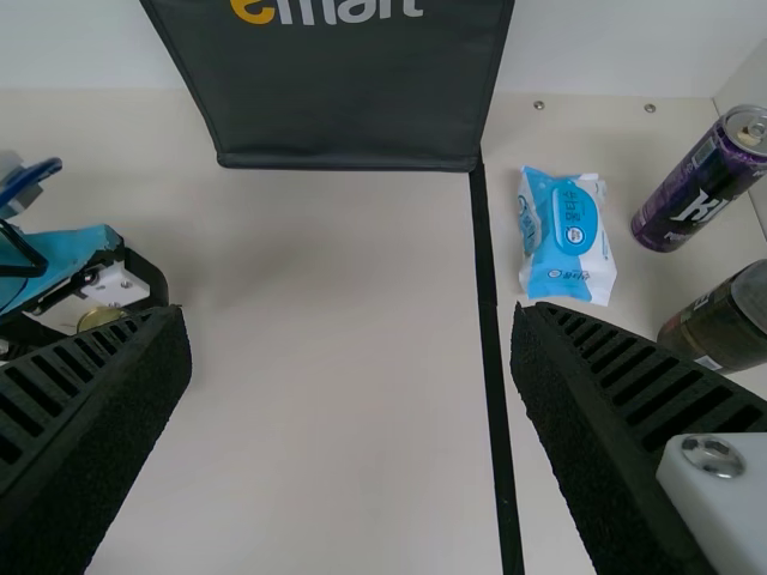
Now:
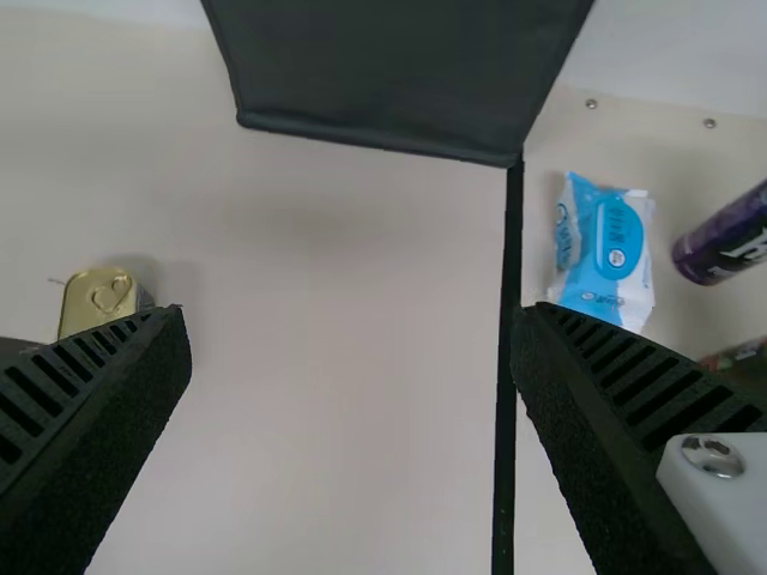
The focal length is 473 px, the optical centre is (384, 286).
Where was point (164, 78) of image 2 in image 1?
[149, 134]
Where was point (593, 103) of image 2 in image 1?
[541, 104]
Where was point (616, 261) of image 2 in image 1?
[575, 238]
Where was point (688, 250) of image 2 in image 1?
[643, 222]
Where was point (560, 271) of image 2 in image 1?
[527, 256]
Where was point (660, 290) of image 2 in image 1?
[622, 260]
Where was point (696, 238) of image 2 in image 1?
[649, 210]
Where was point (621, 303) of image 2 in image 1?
[586, 276]
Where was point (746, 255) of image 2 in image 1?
[692, 217]
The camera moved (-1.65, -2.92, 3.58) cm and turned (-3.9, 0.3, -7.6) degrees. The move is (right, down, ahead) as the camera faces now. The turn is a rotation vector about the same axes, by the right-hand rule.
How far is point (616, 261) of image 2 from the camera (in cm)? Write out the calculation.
Same point in image 1: (575, 238)
Lens distortion: small
Corrected for the turn = (575, 238) rotated by (3.9, -0.3, 7.6) degrees = (580, 231)
Disparity in x = 580 - 616 = -36 px
Pixels from centre = 580 - 384 = 196 px
Depth = (focal length * move right - pixels from centre * move ahead) / disparity = (473 * (-1.65) - 196 * 3.58) / (-36) = (-780.45 - 701.68) / (-36) = -1482.13 / (-36) = 41.2 cm
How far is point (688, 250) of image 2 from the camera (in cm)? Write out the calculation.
Same point in image 1: (643, 222)
Lens distortion: small
Corrected for the turn = (643, 222) rotated by (3.9, -0.3, 7.6) degrees = (650, 224)
Disparity in x = 650 - 688 = -38 px
Pixels from centre = 650 - 384 = 266 px
Depth = (focal length * move right - pixels from centre * move ahead) / disparity = (473 * (-1.65) - 266 * 3.58) / (-38) = (-780.45 - 952.28) / (-38) = -1732.73 / (-38) = 45.6 cm
